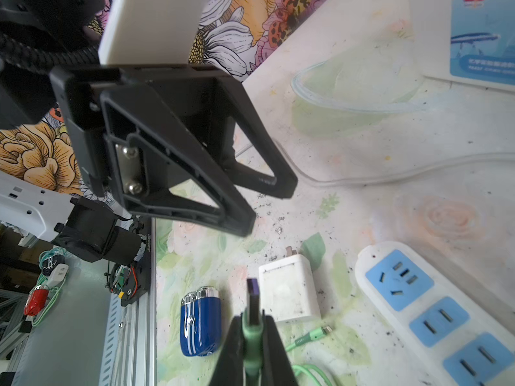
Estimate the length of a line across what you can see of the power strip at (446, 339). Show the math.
Real size ≈ 5.1 cm
Edges: (425, 364), (476, 304)
Size in pixels = √((476 − 425)² + (364 − 304)²) = 79 px
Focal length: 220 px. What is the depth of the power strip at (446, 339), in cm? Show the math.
Distance = focal length × real size ÷ size in pixels = 220 × 5.1 ÷ 79 = 14.2 cm
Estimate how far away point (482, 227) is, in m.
0.181
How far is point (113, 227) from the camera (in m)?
0.403
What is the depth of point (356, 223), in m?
0.240
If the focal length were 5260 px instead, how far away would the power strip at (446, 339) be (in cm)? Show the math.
Distance = focal length × real size ÷ size in pixels = 5260 × 5.1 ÷ 79 = 339.6 cm
